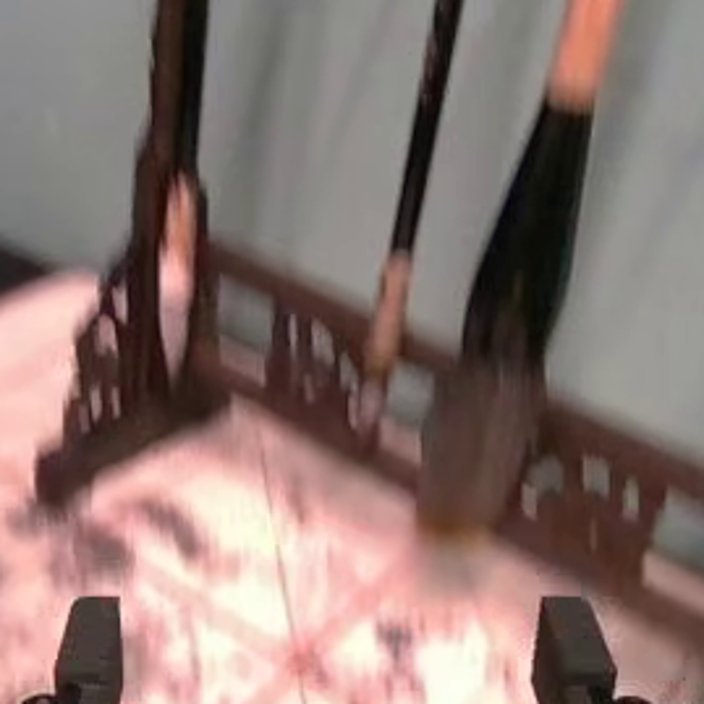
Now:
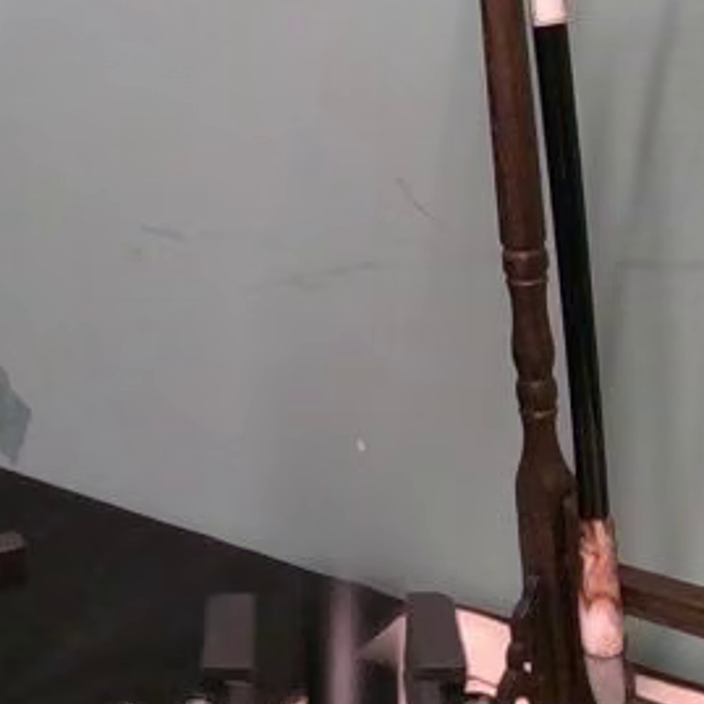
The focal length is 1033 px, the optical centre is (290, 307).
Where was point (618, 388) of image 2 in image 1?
[269, 117]
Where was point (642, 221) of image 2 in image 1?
out of view
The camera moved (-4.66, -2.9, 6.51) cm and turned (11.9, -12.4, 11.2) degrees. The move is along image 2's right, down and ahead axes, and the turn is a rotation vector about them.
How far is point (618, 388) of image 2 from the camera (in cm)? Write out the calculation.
Same point in image 1: (269, 117)
Lens distortion: small
With the camera's turn undone = (269, 117) rotated by (-11.9, 12.4, -11.2) degrees = (477, 317)
Shift in x = 477 − 618 = -141 px
Pixels from centre = 477 − 290 = 187 px
Depth = (focal length × move right − pixels from centre × move ahead) / shift = (1033 × (-4.66) − 187 × 6.51) / (-141) = (-4813.78 − 1217.37) / (-141) = -6031.15 / (-141) = 42.8 cm
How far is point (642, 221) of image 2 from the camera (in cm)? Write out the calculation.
Same point in image 1: out of view, so can't triangulate
Depth ≈ 39.8 cm
